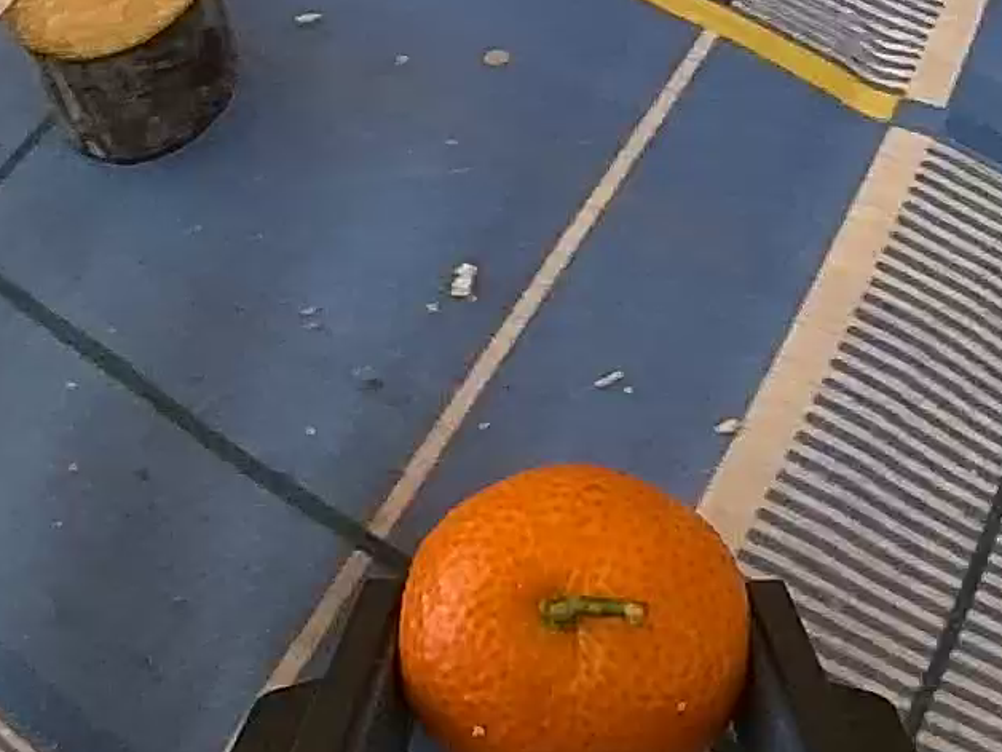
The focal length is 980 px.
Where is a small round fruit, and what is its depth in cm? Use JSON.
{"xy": [570, 623], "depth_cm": 9.5}
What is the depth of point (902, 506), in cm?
13.2
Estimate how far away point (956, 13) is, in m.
0.172
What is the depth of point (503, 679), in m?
0.094
